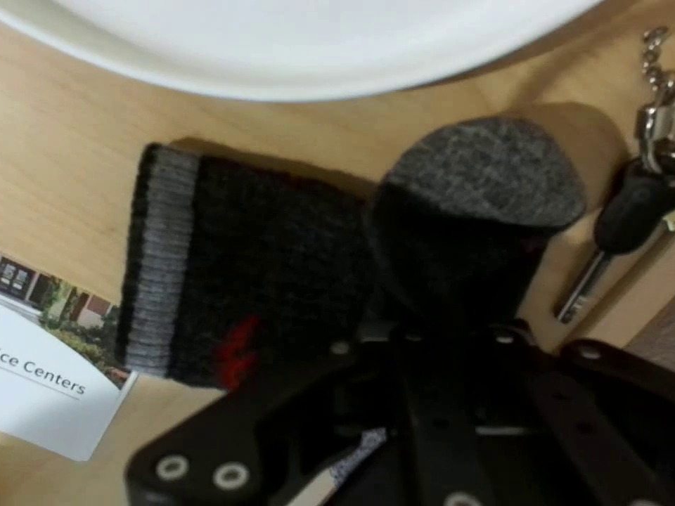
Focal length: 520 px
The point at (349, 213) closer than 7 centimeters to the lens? no
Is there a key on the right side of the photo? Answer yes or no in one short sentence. Yes, there is a key with a black head on the right.
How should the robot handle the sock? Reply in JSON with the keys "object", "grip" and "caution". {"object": "sock", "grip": "pinch a fold of the fabric and lift gently", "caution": "avoid snagging the knit or dragging nearby items along"}
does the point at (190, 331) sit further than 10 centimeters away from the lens yes
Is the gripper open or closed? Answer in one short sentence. It's hard to tell, because the black fingers blend into the dark fabric and shadow.
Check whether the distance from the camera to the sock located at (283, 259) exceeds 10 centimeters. yes
